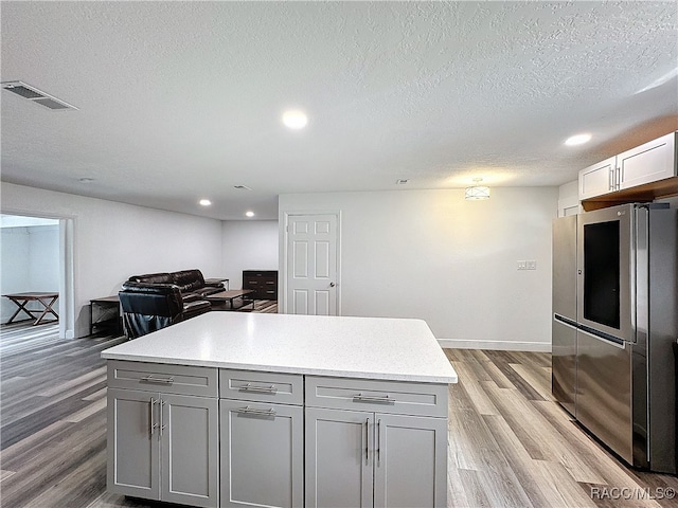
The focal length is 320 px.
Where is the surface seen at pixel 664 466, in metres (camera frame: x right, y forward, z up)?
(2.13, 2.07, -1.39)

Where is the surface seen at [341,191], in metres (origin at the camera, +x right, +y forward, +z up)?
(0.04, 5.02, 1.00)

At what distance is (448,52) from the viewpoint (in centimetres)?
147

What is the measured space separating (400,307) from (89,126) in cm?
424

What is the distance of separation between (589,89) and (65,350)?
659 cm

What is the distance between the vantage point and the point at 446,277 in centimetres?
488

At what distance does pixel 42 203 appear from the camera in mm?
4742

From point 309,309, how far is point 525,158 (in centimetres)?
363

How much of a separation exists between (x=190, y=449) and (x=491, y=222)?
4.62 m

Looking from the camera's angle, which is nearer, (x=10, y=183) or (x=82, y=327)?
(x=10, y=183)

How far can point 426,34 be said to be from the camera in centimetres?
135

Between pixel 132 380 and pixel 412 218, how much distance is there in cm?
412

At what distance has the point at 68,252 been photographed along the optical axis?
5184mm

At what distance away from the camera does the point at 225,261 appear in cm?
973

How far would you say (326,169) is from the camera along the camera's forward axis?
3680 mm

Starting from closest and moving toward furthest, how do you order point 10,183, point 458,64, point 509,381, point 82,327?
point 458,64
point 509,381
point 10,183
point 82,327

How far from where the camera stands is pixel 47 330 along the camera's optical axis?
587 cm

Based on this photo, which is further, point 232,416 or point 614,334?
point 614,334

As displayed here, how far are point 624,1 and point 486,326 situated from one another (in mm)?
4327

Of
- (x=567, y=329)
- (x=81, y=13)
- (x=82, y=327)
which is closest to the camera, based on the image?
(x=81, y=13)

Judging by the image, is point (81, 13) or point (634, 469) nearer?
point (81, 13)

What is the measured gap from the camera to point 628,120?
2240mm

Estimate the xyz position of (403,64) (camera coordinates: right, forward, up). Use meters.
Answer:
(0.32, 1.56, 0.94)
